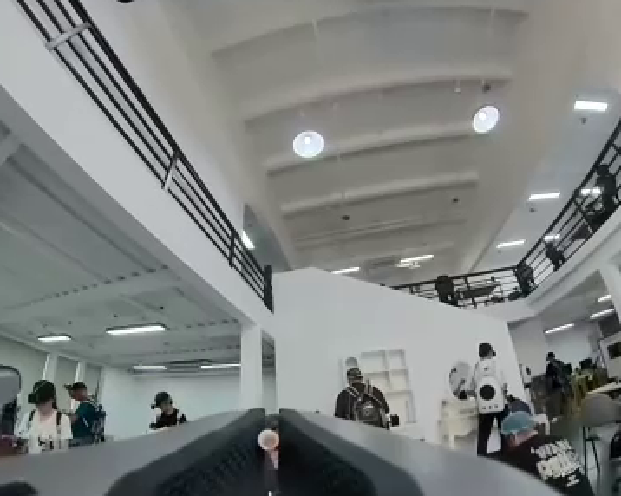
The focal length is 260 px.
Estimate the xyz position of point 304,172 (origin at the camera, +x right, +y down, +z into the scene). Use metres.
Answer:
(-0.138, -2.019, 6.989)

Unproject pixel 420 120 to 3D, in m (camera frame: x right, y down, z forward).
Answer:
(2.700, -3.103, 6.061)

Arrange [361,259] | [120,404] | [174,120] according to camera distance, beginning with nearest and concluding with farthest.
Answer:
[174,120] < [120,404] < [361,259]

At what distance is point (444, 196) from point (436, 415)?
6558 mm

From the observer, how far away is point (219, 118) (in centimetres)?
420.3

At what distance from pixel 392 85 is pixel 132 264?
5.74 meters

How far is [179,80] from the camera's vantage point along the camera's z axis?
11.090ft

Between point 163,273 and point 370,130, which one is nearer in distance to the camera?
point 163,273

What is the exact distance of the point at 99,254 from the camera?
238.2 cm

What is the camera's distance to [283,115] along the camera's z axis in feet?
18.44

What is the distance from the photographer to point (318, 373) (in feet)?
13.83

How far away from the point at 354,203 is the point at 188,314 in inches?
226.02

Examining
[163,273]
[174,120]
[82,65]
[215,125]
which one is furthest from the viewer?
[215,125]

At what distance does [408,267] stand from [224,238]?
8.52 metres

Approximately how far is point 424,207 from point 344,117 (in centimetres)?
415.4

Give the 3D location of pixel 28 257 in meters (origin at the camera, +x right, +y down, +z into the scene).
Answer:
(-3.460, 0.002, 2.175)

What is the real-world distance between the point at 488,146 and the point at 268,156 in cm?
605.2

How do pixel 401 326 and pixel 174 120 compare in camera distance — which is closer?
pixel 174 120

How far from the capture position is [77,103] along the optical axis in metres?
1.24

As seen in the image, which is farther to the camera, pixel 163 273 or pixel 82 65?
pixel 163 273

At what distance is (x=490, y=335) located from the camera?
13.837ft

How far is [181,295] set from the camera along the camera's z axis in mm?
3472

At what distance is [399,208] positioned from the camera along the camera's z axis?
8.38 m
